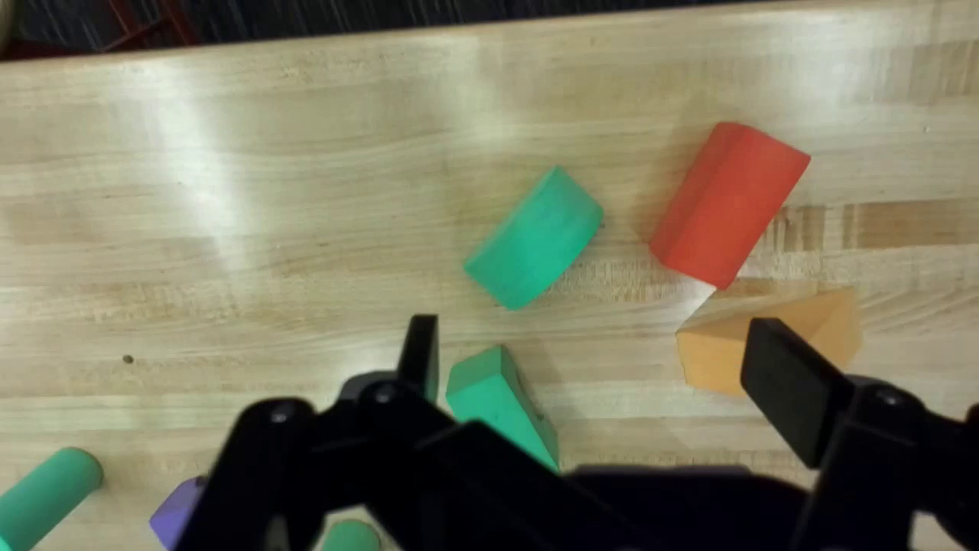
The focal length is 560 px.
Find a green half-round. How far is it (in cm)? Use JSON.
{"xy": [535, 241], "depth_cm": 28.3}
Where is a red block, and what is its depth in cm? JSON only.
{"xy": [730, 203], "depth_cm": 27.3}
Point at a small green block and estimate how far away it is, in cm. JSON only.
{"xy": [497, 399], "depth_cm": 31.8}
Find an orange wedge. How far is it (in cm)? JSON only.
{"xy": [714, 355], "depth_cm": 32.4}
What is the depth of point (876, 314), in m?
0.328
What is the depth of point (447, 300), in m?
0.340
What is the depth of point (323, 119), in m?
0.308
